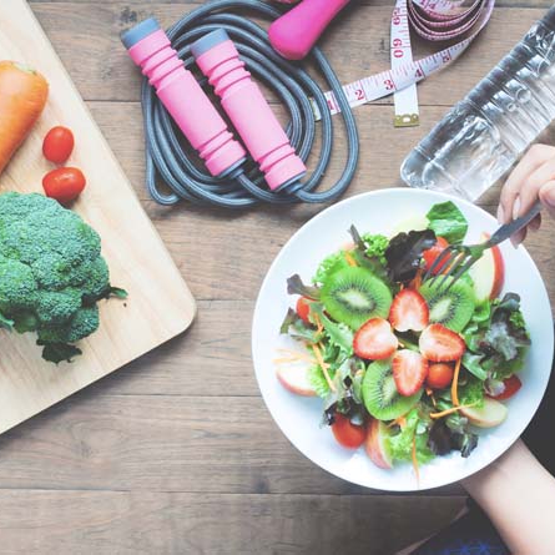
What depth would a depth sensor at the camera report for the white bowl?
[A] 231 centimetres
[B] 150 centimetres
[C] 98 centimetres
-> C
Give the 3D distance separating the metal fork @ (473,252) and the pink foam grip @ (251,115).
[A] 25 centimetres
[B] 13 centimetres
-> A
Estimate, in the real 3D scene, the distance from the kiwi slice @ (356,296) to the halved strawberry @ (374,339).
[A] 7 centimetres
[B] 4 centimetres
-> B
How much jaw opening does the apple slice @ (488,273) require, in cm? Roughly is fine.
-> 3 centimetres
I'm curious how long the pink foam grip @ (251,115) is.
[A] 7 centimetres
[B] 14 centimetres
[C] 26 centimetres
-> B
